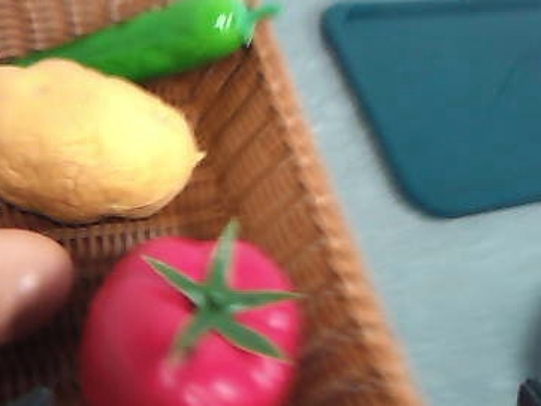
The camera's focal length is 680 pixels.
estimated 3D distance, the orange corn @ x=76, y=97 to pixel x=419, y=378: Not in this picture.
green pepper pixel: x=121, y=48
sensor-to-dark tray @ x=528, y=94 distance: 0.439 metres.
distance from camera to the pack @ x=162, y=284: Not in frame.
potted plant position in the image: Not in the image.
